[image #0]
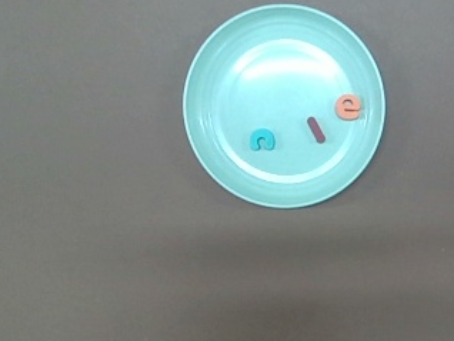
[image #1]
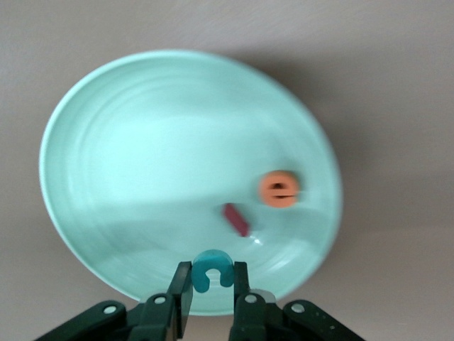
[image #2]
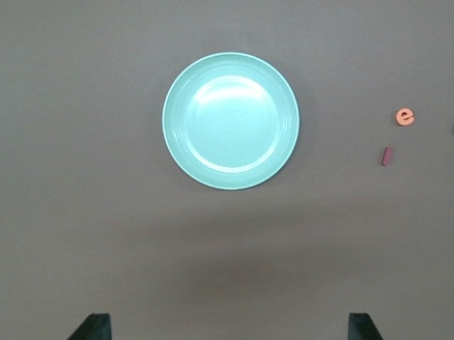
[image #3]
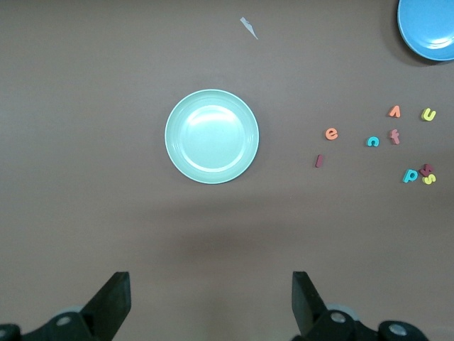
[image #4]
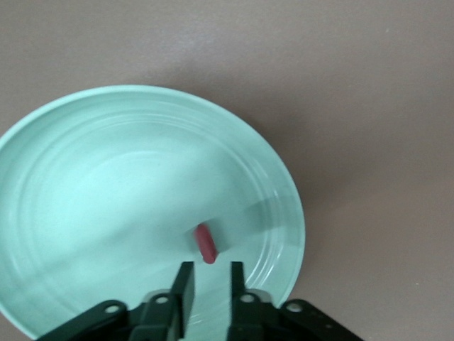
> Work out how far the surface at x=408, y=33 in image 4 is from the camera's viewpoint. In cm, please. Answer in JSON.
{"value_cm": 16.8}
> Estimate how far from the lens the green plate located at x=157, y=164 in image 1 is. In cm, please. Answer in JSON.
{"value_cm": 19.1}
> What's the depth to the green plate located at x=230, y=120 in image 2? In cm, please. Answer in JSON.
{"value_cm": 60.0}
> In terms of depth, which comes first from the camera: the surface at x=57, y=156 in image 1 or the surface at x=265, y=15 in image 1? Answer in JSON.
{"value": "surface at x=265, y=15 in image 1"}
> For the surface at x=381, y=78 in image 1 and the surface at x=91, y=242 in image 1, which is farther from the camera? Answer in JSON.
{"value": "surface at x=91, y=242 in image 1"}
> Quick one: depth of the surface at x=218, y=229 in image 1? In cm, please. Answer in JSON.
{"value_cm": 20.9}
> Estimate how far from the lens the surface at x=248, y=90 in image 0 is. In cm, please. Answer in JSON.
{"value_cm": 56.5}
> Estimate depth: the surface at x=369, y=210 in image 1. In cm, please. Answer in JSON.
{"value_cm": 19.8}
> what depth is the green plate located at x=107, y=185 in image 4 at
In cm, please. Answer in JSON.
{"value_cm": 17.2}
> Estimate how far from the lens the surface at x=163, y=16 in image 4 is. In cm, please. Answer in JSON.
{"value_cm": 15.3}
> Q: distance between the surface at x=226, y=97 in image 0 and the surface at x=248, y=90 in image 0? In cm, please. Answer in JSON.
{"value_cm": 2.4}
